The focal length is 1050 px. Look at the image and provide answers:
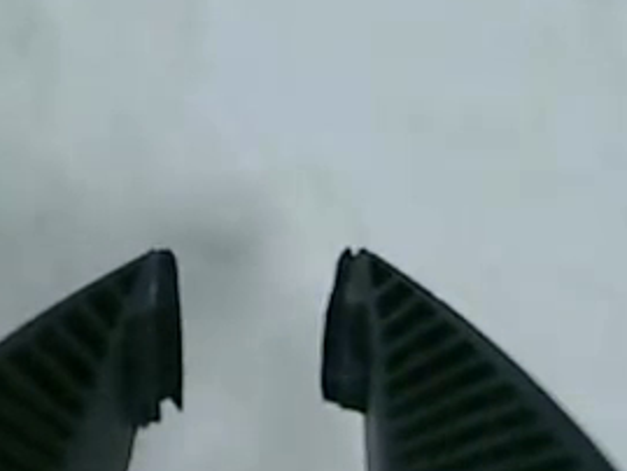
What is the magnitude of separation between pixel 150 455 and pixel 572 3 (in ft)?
0.277

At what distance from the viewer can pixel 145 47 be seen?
0.136 m

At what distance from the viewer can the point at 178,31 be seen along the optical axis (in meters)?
0.136

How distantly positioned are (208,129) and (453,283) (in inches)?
1.56

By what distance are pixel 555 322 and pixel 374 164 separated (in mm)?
33

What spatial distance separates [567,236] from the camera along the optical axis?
0.145 m

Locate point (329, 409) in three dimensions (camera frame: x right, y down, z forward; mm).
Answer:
(2, 24, 150)

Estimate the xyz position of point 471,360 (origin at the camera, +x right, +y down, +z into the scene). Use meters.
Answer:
(0.016, 0.012, 0.107)

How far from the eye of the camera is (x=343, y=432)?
0.151 metres

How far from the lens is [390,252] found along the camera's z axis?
14.5 centimetres

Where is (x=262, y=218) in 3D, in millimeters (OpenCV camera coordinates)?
(-7, -2, 143)

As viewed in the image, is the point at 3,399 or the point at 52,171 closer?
the point at 3,399

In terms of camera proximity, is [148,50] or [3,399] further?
[148,50]

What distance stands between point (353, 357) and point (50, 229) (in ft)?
0.162

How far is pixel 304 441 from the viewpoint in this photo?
151 mm

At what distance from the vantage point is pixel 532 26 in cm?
13.8

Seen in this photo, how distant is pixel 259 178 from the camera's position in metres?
0.141

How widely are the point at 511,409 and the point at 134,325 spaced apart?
1.60 inches

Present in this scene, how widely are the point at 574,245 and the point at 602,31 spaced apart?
0.095ft

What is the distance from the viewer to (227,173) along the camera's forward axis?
0.463 feet
